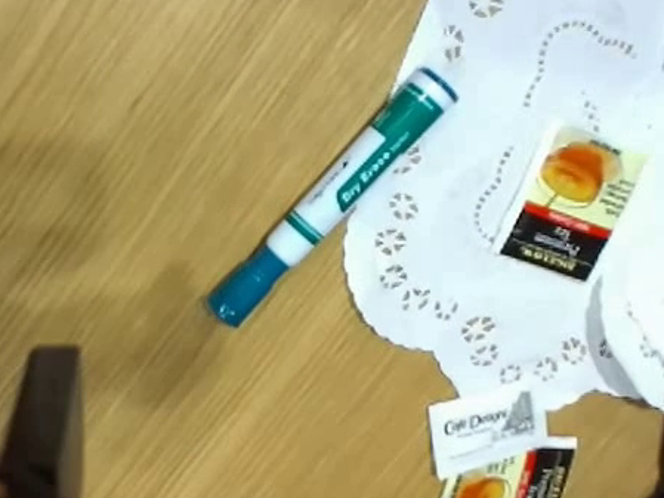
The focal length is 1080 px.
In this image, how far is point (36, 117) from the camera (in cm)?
40.5

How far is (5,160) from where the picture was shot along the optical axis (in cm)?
40.6

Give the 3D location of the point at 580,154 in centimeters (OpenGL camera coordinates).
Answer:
(10.2, 4.0, -47.9)

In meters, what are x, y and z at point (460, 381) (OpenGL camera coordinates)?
(0.056, -0.060, -0.502)

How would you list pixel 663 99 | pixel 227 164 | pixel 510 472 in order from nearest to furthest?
pixel 227 164 → pixel 663 99 → pixel 510 472

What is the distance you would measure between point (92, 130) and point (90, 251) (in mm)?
50

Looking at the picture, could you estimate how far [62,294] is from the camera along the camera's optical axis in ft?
1.41

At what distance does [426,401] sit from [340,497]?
0.06 meters

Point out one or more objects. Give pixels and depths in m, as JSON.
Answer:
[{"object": "table", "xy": [40, 25], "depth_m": 0.395}, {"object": "small white packet", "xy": [488, 427], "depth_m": 0.511}, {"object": "marker", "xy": [330, 200], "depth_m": 0.432}]

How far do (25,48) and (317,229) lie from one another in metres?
0.13

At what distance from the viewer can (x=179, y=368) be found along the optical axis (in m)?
0.46

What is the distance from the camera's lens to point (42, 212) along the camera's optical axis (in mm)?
417

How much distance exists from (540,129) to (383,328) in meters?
0.11

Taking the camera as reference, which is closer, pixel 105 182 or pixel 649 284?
pixel 105 182

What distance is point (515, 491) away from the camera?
1.737ft

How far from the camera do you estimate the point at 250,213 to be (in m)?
0.45

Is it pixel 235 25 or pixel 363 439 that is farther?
pixel 363 439

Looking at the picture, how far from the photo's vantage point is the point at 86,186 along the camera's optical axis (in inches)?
16.53
